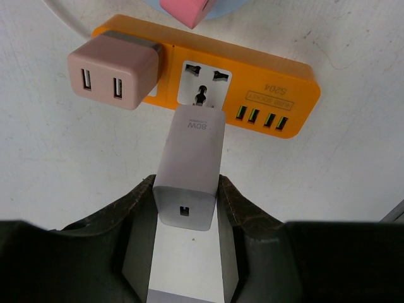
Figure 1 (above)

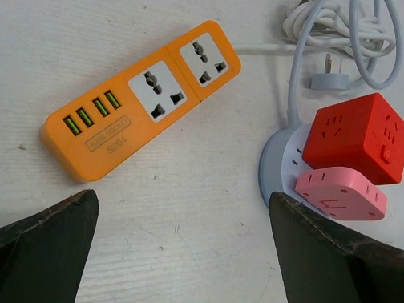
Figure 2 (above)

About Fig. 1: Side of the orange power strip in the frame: right.
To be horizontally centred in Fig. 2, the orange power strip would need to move right.
